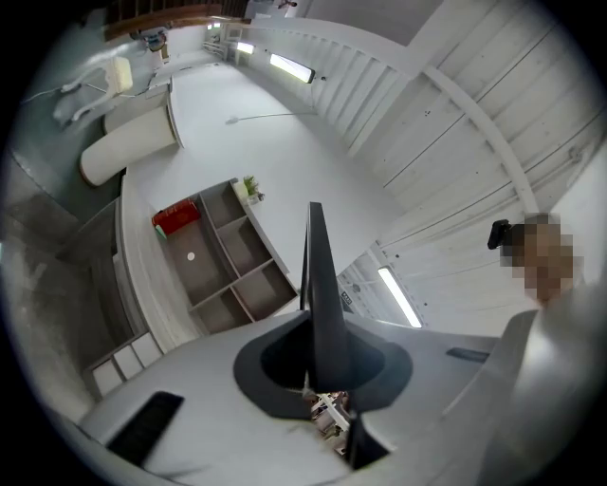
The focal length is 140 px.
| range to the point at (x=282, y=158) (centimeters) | 123 |
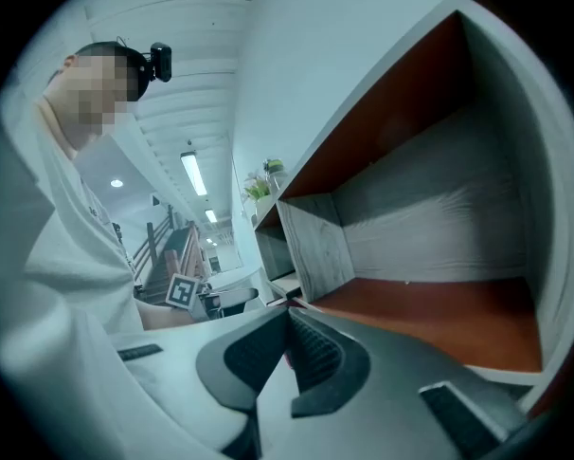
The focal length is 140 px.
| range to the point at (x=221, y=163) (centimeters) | 226 |
